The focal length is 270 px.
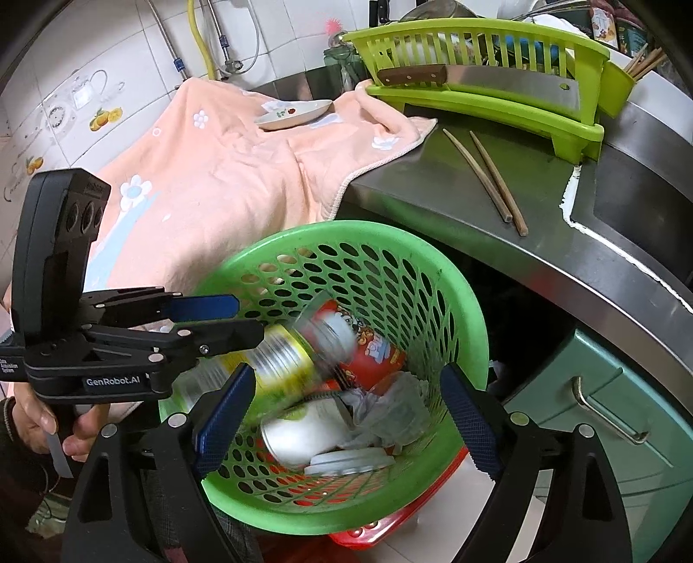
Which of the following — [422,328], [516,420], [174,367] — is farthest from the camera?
[422,328]

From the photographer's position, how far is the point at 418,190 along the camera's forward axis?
224 mm

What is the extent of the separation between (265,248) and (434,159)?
0.21 m

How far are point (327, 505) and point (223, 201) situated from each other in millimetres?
326

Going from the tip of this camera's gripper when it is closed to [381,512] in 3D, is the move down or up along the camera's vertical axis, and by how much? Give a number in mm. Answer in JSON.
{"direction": "down", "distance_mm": 79}

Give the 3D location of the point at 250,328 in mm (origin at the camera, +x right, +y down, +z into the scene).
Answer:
(-54, 19, 145)

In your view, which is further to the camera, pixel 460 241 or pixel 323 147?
pixel 323 147

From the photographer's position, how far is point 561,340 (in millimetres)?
179

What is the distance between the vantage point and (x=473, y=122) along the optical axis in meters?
0.33

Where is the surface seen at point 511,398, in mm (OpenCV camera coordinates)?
(219, 136, 282)

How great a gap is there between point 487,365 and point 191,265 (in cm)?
28.3

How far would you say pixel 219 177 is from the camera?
0.36 metres

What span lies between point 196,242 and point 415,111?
1.314ft

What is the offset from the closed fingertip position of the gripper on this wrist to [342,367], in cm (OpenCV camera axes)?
(-0.3, 3.4, 12.4)

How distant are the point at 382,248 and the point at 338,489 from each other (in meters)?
0.22

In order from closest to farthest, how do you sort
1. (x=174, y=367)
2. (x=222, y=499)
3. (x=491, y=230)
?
(x=174, y=367) → (x=222, y=499) → (x=491, y=230)

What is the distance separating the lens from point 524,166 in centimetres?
22.6

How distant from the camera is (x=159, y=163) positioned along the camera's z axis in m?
0.49

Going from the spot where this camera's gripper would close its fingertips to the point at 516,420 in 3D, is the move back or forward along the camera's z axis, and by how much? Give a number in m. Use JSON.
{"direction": "back", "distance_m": 0.064}

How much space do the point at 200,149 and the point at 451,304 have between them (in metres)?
0.62

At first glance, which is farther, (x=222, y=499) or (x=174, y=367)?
(x=222, y=499)

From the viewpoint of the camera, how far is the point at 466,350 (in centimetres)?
15.9

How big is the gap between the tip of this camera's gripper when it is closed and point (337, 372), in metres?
0.13

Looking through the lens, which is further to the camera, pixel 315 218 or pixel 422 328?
pixel 315 218

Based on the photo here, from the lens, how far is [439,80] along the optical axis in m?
0.26

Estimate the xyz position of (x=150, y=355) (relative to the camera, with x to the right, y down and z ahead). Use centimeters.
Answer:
(-8.1, 2.5, 8.7)

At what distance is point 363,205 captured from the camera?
10.51 inches
